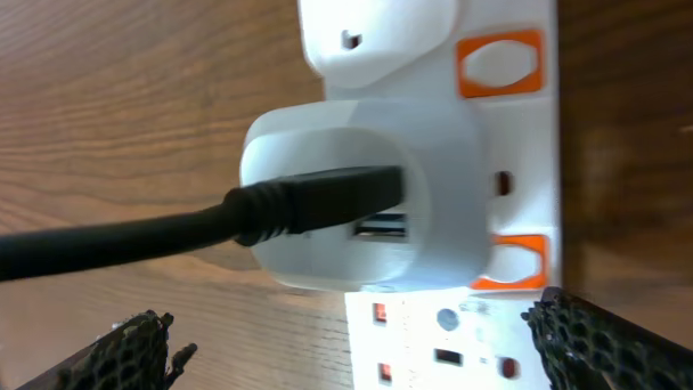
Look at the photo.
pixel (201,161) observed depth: 7.5in
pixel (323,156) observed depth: 3.3in
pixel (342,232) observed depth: 3.4in
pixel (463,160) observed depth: 3.0in
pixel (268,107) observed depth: 6.5in
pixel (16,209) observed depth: 12.4in
